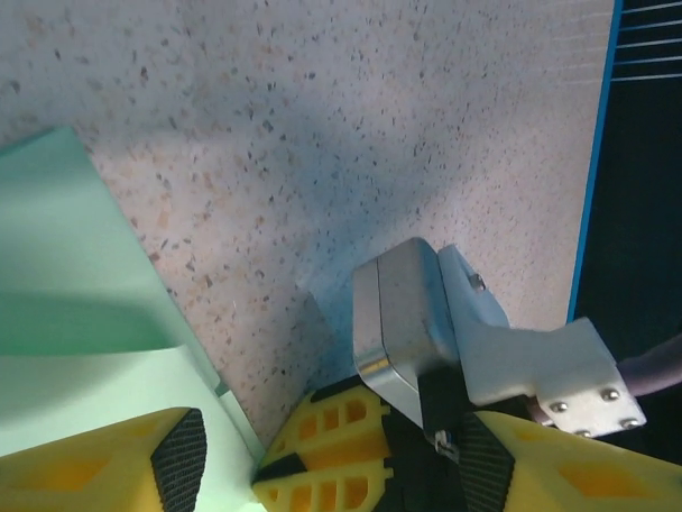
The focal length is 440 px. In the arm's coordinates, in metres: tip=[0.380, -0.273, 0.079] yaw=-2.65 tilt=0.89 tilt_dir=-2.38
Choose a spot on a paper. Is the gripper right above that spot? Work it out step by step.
Paper: pixel (56, 314)
Where the gripper would land: (165, 340)
Offset right in the image: about -0.029 m
Offset up in the image: about 0.016 m
Image right, in the arm's axes = (cos(yaw), sin(yaw)) = (cos(-2.65), sin(-2.65)) = (-0.882, -0.472)
Image up, in the arm's axes = (-sin(yaw), cos(yaw)) = (0.472, -0.882)
Move = offset right * image right + offset up * image up = -0.029 * (-0.882, -0.472) + 0.016 * (0.472, -0.882) = (0.033, 0.000) m
Goal = tip + move = (0.380, -0.273) + (0.033, 0.000) = (0.413, -0.273) m
Distance to move = sqrt(0.033^2 + 0.000^2) = 0.033 m
Lined up (within 0.02 m)? 0.033 >= 0.02, so no
